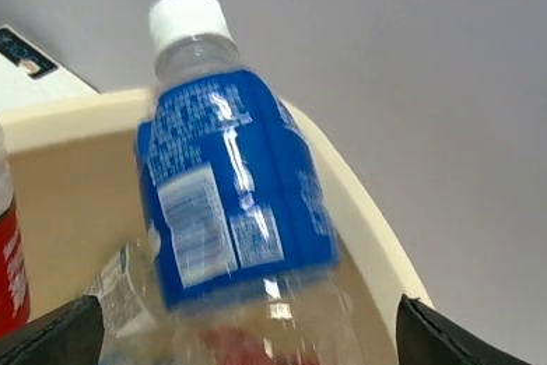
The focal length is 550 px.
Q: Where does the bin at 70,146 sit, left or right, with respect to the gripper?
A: Left!
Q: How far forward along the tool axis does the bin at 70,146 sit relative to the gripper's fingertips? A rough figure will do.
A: Roughly 4 inches.
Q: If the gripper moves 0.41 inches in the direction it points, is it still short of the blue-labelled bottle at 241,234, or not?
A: Yes.
